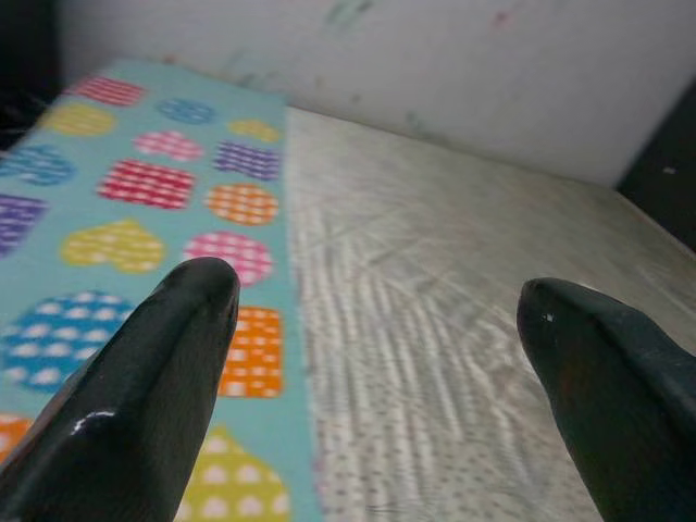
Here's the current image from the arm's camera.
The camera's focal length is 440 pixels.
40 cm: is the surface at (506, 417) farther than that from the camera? yes
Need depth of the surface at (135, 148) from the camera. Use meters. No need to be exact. 0.80 m
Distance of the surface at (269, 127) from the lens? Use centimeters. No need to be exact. 105 cm
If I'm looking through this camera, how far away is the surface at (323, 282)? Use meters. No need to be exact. 0.67 m
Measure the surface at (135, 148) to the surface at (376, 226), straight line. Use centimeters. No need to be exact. 46 cm
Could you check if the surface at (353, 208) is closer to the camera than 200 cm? yes
